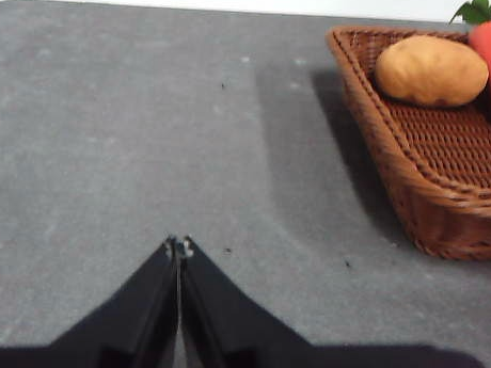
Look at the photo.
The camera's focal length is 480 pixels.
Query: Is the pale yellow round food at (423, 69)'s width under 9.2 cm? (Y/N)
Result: Y
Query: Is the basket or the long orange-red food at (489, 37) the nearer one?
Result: The basket
